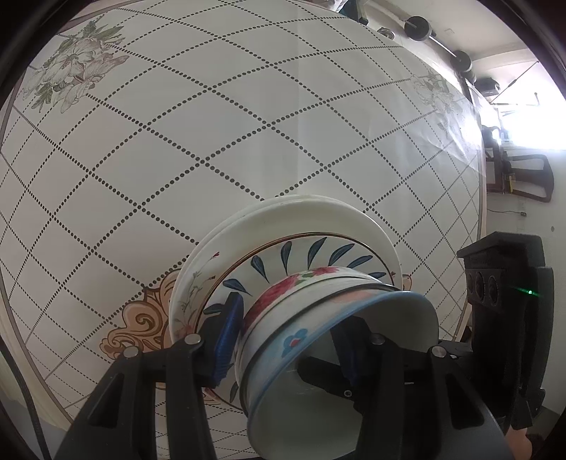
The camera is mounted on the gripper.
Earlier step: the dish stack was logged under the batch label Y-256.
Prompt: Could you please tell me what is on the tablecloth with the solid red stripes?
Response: The tablecloth has dark dotted diamonds, not red stripes.

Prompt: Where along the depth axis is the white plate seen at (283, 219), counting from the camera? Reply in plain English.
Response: Depth: 134 mm.

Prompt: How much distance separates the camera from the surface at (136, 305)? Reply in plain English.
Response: 151 mm.

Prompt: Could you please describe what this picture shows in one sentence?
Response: A black gripper is at a stack of patterned bowls and plates on a light tablecloth with a dotted diamond pattern.

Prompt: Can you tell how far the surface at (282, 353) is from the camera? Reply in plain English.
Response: Close to 70 mm.

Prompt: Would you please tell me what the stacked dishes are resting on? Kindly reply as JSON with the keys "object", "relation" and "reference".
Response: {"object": "stacked dishes", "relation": "on", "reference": "tablecloth"}

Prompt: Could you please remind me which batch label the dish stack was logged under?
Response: The dish stack was logged under the batch label Y-256.

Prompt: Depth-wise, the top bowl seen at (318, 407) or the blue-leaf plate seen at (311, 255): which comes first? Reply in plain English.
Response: The top bowl is closer to the camera.

